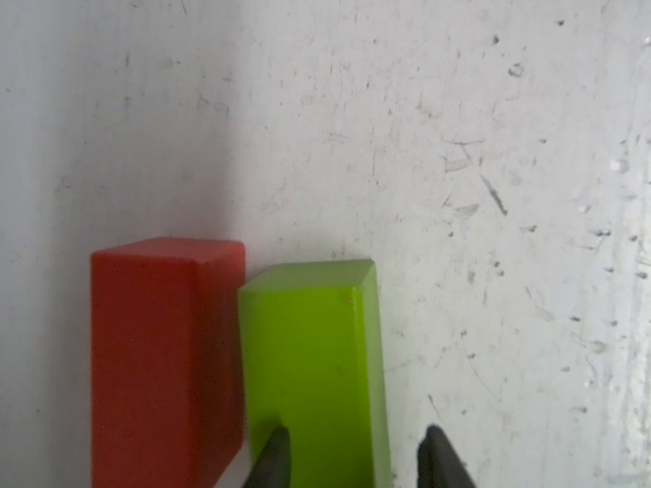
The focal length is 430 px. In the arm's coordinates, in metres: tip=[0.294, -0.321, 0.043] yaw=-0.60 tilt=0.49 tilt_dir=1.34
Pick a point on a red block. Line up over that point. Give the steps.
Red block: at (163, 370)
Spot straight below the gripper: (356, 442)
Error right in the image ≈ -0.047 m
Error up in the image ≈ 0.012 m
Image right, in the arm's axes = (cos(yaw), sin(yaw)) = (cos(-0.60), sin(-0.60)) = (0.825, -0.565)
Image up, in the arm's axes = (-sin(yaw), cos(yaw)) = (0.565, 0.825)
Move = error right × image right + error up × image up = -0.047 × (0.825, -0.565) + 0.012 × (0.565, 0.825) = (-0.032, 0.036) m
Target = tip + move = (0.294, -0.321) + (-0.032, 0.036) = (0.262, -0.285) m
Length of the move = √((-0.032)² + 0.036²) = 0.048 m
Lined up before moving (within 0.02 m)? 0.048 ≥ 0.02, so no
